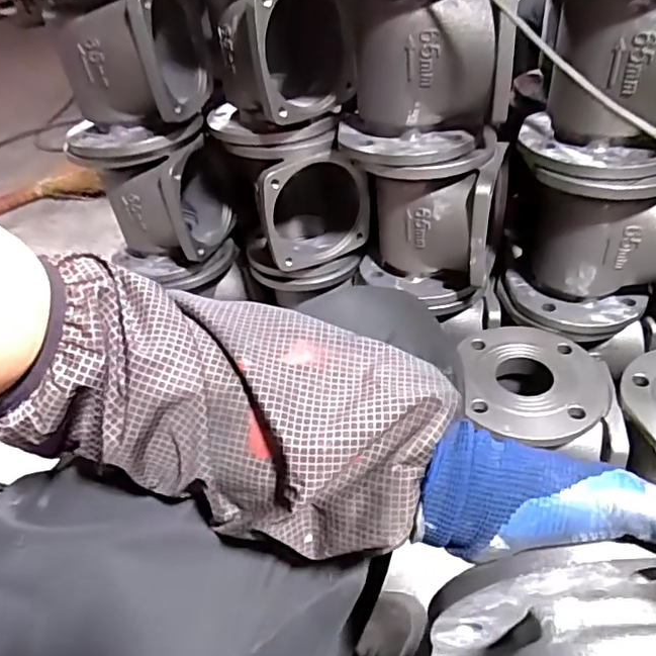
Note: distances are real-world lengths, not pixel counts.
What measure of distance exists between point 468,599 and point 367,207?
604mm

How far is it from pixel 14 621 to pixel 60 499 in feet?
0.199

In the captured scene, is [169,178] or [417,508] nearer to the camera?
[417,508]

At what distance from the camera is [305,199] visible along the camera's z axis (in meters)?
0.840

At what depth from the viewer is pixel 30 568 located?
0.296 metres

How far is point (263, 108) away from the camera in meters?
0.710

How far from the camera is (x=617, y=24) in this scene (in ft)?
1.670

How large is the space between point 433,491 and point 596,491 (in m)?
0.072

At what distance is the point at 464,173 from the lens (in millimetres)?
648

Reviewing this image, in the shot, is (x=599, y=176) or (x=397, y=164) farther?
(x=397, y=164)

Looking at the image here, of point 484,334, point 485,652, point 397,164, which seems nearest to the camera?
point 485,652

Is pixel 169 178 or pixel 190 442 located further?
pixel 169 178

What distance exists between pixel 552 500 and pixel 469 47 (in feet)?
1.560

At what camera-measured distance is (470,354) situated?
27.17 inches

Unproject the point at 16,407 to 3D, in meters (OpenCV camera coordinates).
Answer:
(-0.137, 0.035, 0.264)

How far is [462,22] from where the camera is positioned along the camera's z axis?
21.85 inches

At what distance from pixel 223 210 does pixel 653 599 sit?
2.490 feet

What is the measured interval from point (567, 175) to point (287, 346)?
1.401 feet

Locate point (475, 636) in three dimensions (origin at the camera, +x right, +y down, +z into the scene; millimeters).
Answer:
(83, 174, 319)

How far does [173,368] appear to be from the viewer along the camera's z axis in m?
0.272

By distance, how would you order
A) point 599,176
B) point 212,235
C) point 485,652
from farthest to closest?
point 212,235 → point 599,176 → point 485,652

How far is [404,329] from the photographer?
1.165ft

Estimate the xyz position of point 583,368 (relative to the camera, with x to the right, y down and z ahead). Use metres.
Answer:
(0.295, 0.047, 0.642)
